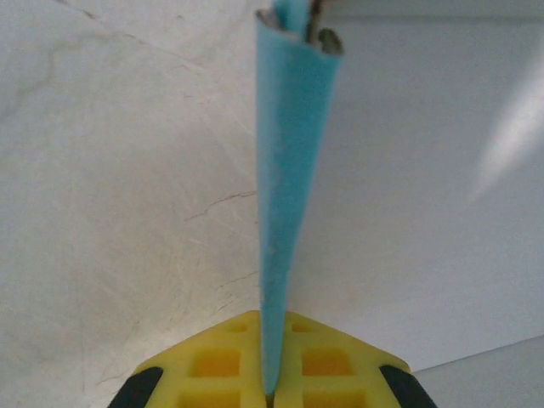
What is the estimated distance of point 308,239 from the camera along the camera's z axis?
0.407 feet

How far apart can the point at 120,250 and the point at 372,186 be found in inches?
3.70

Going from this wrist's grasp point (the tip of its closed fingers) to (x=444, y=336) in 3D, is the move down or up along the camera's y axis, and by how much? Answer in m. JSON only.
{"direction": "down", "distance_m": 0.024}

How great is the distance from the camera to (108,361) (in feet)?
0.33

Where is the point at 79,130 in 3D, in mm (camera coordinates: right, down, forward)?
(-53, -21, 94)

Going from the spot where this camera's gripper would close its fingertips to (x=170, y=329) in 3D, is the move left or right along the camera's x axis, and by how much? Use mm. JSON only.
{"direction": "left", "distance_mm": 32}

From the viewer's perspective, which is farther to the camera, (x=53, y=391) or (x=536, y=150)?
(x=536, y=150)

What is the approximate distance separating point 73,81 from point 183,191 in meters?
0.04

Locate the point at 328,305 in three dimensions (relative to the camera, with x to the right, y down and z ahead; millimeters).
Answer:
(24, 39, 129)

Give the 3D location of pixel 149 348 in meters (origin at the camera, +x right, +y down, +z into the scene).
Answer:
(-0.037, 0.045, 0.104)

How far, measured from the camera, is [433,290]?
14.6 centimetres

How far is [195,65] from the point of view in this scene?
10.4cm

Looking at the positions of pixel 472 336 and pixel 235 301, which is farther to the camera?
pixel 472 336

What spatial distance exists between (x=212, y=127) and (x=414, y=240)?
0.10m

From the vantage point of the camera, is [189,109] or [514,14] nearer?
[189,109]

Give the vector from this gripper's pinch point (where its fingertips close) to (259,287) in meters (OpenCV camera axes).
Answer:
(-0.003, -0.007, 0.022)

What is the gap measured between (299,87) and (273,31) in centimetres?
2.0

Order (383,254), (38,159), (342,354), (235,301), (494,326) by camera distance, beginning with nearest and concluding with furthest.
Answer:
(342,354), (38,159), (235,301), (383,254), (494,326)

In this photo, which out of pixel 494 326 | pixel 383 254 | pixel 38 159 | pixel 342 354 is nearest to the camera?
pixel 342 354

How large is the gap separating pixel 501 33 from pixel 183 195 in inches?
6.03

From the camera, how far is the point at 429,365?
0.485 feet

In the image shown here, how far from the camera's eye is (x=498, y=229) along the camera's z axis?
0.514 ft

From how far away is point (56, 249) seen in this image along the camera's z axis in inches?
3.71

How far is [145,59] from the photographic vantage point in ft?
0.32

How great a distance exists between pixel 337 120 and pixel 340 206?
0.106 feet

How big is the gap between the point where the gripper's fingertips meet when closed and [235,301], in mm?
23

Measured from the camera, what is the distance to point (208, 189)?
0.11m
